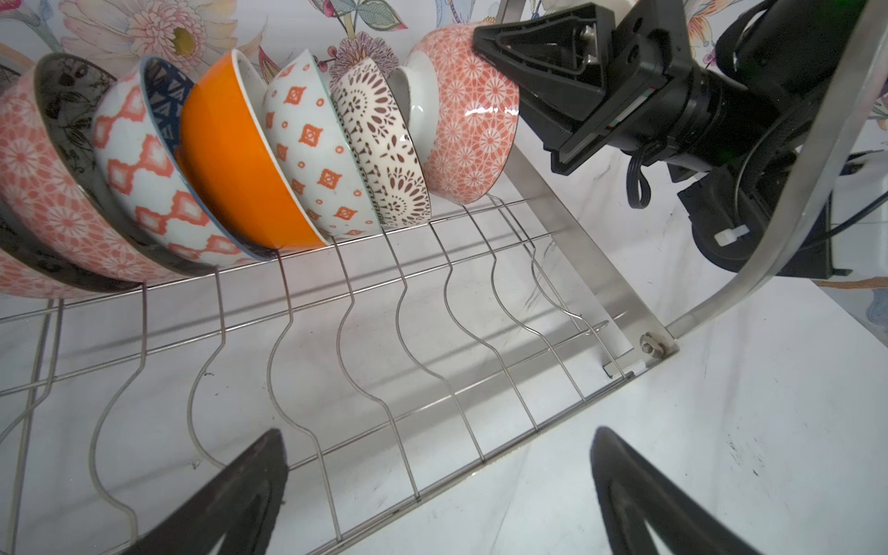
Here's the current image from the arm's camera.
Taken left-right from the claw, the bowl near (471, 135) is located 0.7 in right.
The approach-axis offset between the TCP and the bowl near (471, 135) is 5.4 in.
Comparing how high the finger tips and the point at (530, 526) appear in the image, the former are higher.
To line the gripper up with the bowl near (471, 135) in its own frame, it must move 2.8 in up.
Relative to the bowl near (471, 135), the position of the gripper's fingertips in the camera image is lower.
